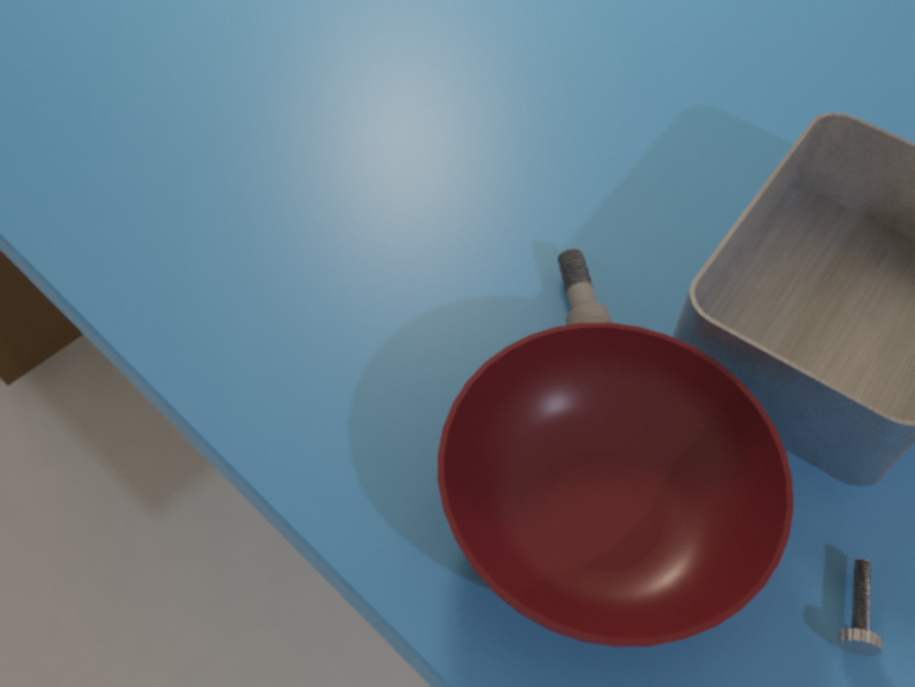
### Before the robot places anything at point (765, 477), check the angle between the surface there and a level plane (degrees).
66

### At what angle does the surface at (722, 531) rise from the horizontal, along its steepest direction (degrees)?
42

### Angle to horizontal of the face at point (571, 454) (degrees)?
3

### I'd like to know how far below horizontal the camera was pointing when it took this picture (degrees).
56

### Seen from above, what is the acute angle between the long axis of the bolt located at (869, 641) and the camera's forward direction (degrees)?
14

